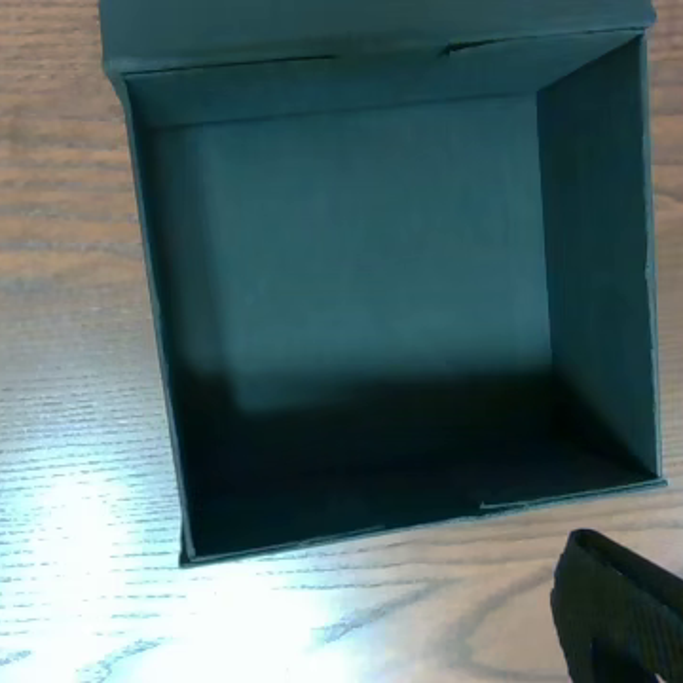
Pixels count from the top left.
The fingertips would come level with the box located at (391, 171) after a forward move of 23 cm.
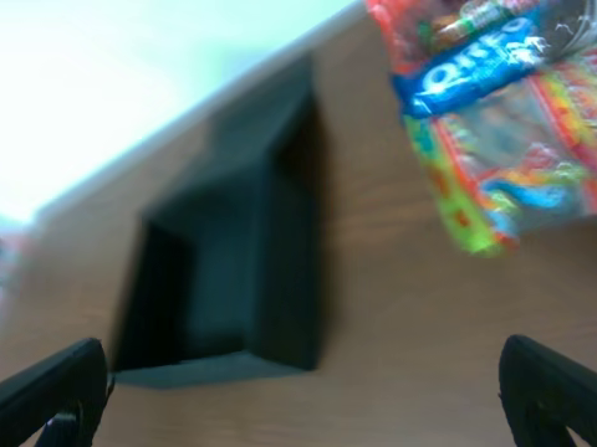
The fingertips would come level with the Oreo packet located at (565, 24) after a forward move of 24 cm.
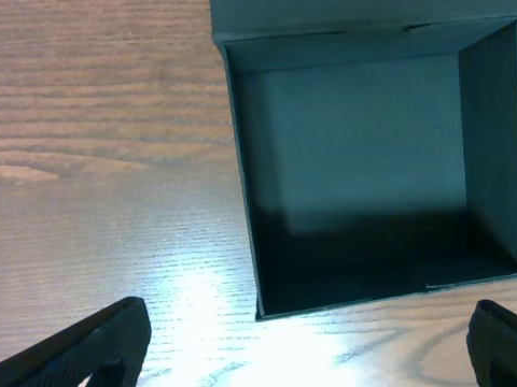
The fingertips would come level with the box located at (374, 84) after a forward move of 24 cm.
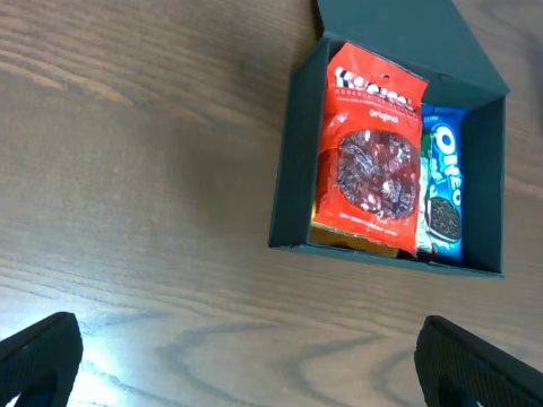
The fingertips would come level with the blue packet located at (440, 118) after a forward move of 32 cm.
